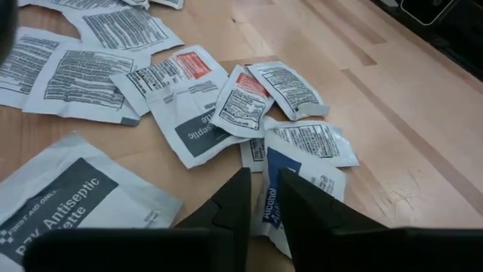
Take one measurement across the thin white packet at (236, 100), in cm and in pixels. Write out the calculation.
Real span ≈ 2.8 cm
Opposite edges: (219, 95), (268, 110)
Span in pixels = sqrt((268 - 219)^2 + (110 - 95)^2) = 51 px
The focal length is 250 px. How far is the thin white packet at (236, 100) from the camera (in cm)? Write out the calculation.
Depth = focal length * real span / span in pixels = 250 * 2.8 / 51 = 13.7 cm
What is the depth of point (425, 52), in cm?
23.1
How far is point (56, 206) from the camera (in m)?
0.09
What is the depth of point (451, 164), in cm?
14.7
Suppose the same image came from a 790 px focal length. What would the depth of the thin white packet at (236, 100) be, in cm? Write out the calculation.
Depth = focal length * real span / span in pixels = 790 * 2.8 / 51 = 43.4 cm
